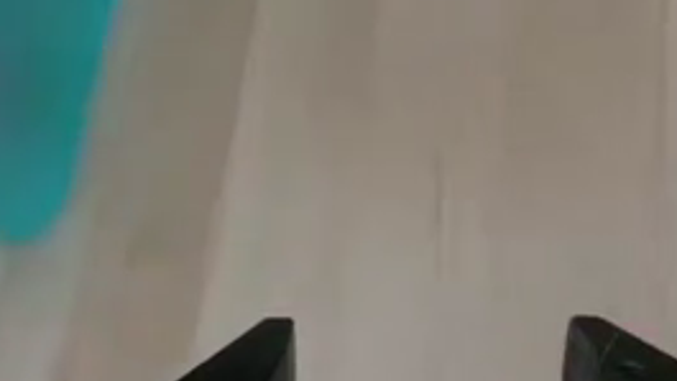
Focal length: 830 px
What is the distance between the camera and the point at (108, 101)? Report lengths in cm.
30 cm.
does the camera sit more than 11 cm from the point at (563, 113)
Yes.
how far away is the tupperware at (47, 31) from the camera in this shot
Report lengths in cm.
About 28 cm.
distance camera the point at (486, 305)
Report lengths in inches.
Looks like 9 in.
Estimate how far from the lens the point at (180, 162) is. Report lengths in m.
The camera is 0.28 m from the point at (180, 162).
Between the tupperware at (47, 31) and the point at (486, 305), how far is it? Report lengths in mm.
Roughly 173 mm in a straight line.
